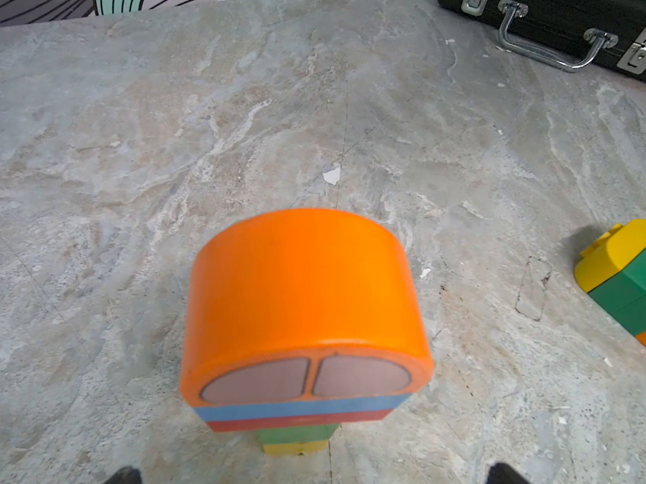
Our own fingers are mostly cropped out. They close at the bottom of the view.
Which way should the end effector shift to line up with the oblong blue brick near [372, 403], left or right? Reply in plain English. Right.
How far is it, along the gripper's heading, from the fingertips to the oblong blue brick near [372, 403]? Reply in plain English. Close to 0.010 metres.
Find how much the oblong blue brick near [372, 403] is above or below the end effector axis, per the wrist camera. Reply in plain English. 0.016 metres up in the tool frame.
